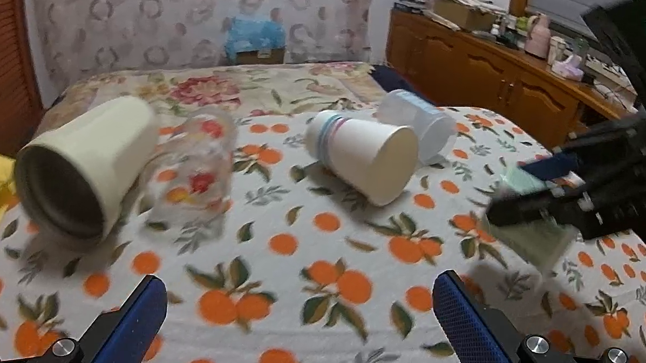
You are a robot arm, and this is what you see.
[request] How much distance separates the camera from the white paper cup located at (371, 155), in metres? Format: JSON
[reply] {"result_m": 0.245}
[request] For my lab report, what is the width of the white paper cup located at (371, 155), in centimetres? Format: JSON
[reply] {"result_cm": 5.7}
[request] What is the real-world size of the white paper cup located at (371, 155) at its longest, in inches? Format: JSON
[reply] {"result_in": 3.9}
